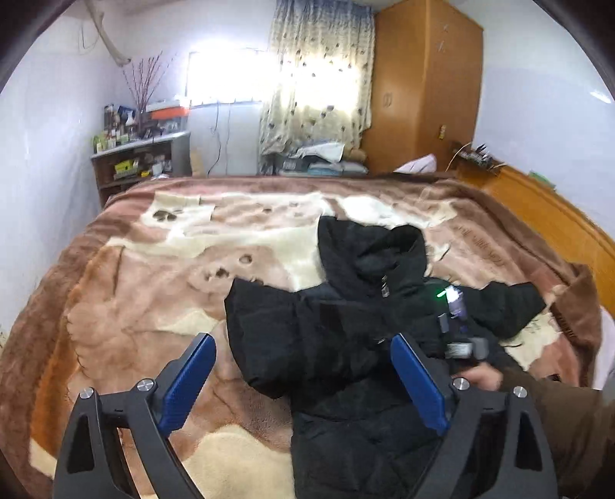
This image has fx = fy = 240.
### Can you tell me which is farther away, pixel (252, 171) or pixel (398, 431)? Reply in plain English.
pixel (252, 171)

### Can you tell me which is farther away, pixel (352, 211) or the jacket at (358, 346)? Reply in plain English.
pixel (352, 211)

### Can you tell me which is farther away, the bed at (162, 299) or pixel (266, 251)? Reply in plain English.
pixel (266, 251)

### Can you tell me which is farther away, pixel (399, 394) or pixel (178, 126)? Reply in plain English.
pixel (178, 126)

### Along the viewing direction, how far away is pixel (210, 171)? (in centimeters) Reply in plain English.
Depth: 178.1 centimeters.

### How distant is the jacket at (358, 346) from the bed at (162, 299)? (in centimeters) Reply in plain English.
Looks like 38.2 centimeters.

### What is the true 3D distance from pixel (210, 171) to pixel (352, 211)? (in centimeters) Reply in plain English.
Roughly 148.0 centimeters in a straight line.

